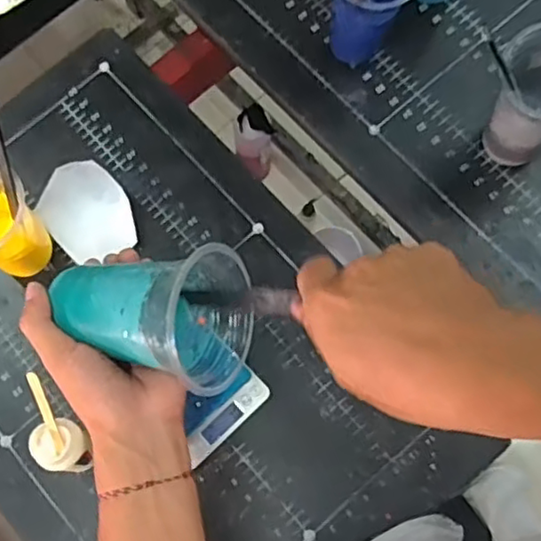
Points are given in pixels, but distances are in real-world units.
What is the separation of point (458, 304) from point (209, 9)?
53.3 cm

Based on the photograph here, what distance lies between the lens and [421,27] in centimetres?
71.5

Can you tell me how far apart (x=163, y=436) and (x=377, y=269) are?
16.8 cm

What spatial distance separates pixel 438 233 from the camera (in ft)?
2.129

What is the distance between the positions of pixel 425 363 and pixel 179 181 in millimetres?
416

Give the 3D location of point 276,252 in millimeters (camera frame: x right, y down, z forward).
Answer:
(5, -15, 627)

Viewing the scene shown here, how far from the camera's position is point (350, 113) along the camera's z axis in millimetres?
677

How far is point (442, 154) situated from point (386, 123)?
6.5 cm

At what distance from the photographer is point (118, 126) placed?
26.41 inches

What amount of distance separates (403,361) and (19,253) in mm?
405

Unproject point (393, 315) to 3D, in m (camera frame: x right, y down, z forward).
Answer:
(0.058, 0.022, 0.305)

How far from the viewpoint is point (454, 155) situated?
0.657m

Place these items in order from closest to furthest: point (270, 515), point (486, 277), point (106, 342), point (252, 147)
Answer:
point (106, 342) → point (270, 515) → point (486, 277) → point (252, 147)

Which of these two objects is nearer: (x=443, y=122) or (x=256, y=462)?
(x=256, y=462)

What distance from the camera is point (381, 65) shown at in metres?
0.691

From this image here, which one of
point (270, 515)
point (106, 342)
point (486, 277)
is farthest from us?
point (486, 277)

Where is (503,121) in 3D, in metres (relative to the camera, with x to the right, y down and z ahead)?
(0.208, -0.131, 0.605)

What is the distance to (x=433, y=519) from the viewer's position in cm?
50.2

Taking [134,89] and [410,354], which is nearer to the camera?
[410,354]

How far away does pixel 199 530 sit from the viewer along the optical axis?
0.371 m

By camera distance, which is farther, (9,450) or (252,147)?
(252,147)

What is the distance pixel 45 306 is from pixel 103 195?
0.240 meters

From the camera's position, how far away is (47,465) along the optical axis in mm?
503
